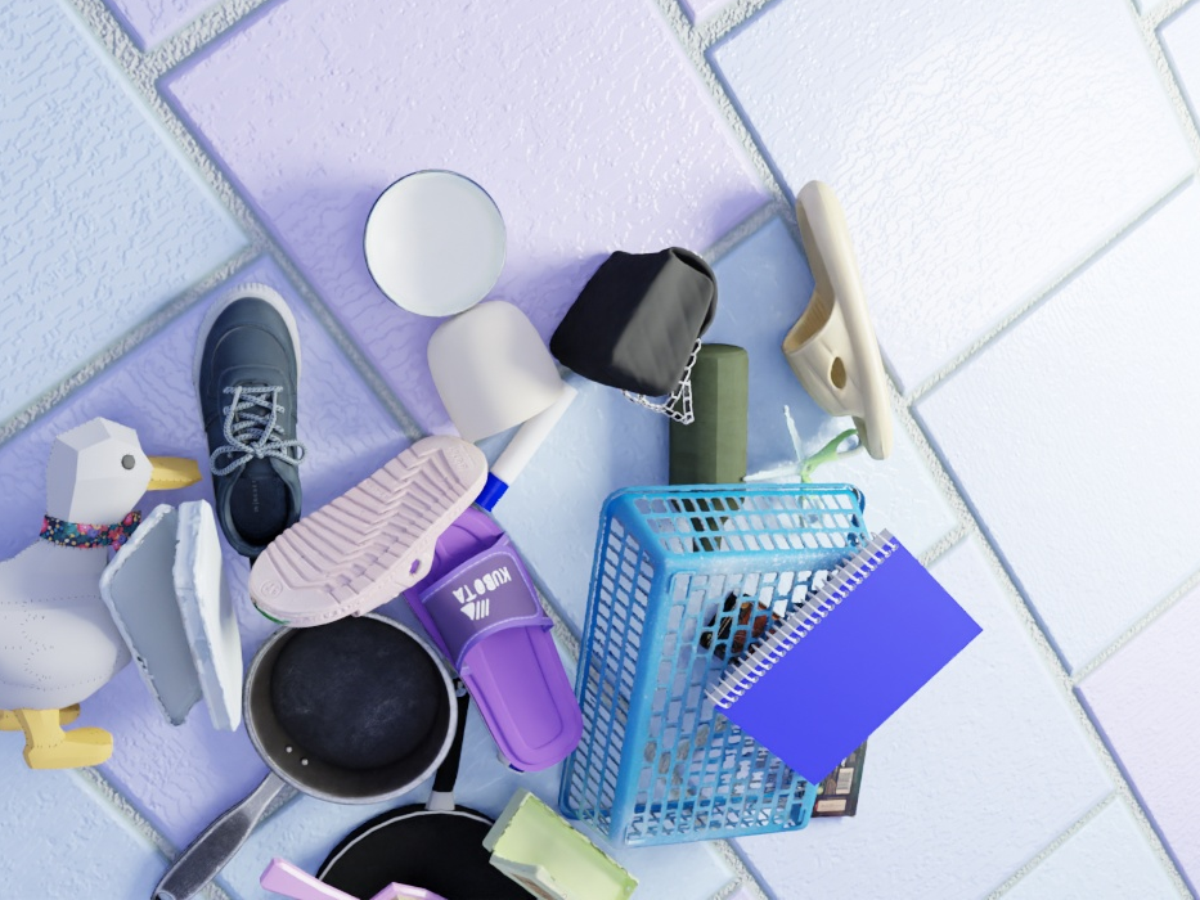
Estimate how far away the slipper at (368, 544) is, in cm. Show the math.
Edges: (261, 613), (487, 461)
Physical size across the line of sight ~ 22.6 cm
Apparent size = sqrt((487 - 261)**2 + (613 - 461)**2) = 272 px
Focal length ~ 1180 px
Distance from the camera = focal length * physical size / apparent size = 1180 * 22.6 / 272 = 98.0 cm
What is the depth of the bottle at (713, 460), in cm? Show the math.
Edges: (708, 343), (708, 551)
Physical size across the line of sight ~ 19.1 cm
Apparent size = 551 - 343 = 208 px
Distance from the camera = focal length * physical size / apparent size = 1180 * 19.1 / 208 = 108.4 cm
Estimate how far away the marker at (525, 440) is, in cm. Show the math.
Edges: (567, 384), (479, 505)
Physical size across the line of sight ~ 13.4 cm
Apparent size = sqrt((567 - 479)**2 + (505 - 384)**2) = 150 px
Distance from the camera = focal length * physical size / apparent size = 1180 * 13.4 / 150 = 105.4 cm
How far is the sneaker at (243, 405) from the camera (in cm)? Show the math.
Edges: (245, 286), (256, 559)
Physical size across the line of sight ~ 22.1 cm
Apparent size = sqrt((256 - 245)**2 + (559 - 286)**2) = 273 px
Distance from the camera = focal length * physical size / apparent size = 1180 * 22.1 / 273 = 95.5 cm
